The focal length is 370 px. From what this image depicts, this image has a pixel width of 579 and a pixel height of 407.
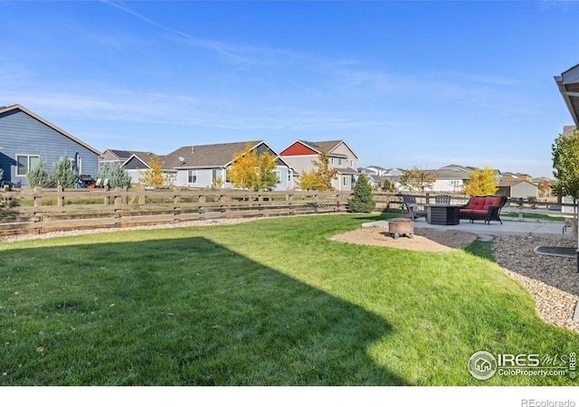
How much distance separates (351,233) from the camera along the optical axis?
10070 mm

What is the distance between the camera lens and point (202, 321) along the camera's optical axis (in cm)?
385

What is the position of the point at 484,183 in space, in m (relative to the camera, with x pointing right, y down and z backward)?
(21.43, -2.24, -40.31)

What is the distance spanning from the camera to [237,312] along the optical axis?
4.11m

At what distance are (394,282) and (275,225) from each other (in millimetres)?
8092

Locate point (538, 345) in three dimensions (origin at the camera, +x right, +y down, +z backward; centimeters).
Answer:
(226, 128, -333)

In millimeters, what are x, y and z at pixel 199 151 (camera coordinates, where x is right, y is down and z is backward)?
(-10225, -5909, -41656)

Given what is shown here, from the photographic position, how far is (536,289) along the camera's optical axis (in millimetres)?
5203

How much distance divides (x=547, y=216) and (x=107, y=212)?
1949 centimetres

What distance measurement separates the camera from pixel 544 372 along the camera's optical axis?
289 cm

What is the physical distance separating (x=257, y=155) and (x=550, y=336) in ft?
117

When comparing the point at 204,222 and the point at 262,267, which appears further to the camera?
the point at 204,222

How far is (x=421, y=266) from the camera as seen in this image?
6.22 m

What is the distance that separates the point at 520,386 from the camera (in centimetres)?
271

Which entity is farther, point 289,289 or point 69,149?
point 69,149

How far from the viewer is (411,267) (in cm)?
619

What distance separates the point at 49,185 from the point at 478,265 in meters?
23.4

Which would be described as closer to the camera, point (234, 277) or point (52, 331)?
point (52, 331)

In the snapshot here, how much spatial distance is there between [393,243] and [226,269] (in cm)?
406

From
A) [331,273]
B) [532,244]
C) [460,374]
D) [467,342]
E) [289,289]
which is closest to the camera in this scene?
[460,374]

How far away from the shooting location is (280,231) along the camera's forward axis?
37.1ft

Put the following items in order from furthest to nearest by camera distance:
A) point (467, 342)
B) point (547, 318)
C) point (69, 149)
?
point (69, 149) > point (547, 318) > point (467, 342)

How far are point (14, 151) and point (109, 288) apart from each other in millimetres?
24128
